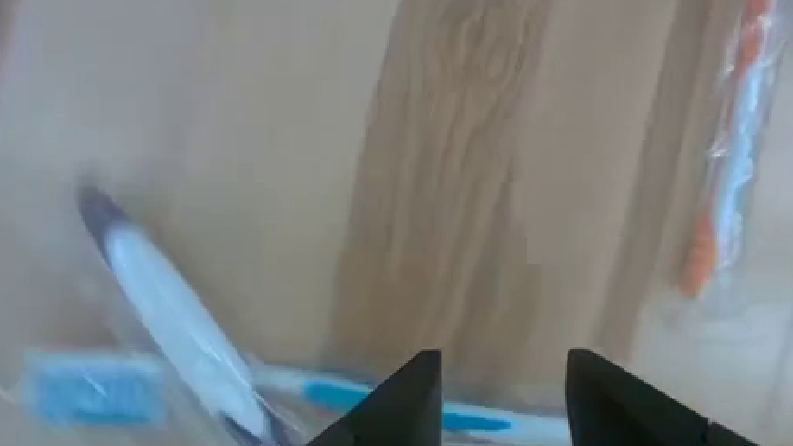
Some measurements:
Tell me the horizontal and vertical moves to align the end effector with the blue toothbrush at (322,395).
For the TCP to aim directly at the blue toothbrush at (322,395), the required in-plane correction is 5.1 cm to the left and 3.2 cm down.
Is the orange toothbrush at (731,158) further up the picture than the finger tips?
Yes.
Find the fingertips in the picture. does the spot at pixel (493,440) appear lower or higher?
In the picture, the spot at pixel (493,440) appears lower than the fingertips.
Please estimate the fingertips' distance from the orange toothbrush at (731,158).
The Euclidean distance from the gripper fingertips to the orange toothbrush at (731,158) is 14.4 cm.
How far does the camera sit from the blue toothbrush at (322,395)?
The depth of the blue toothbrush at (322,395) is 16.2 cm.
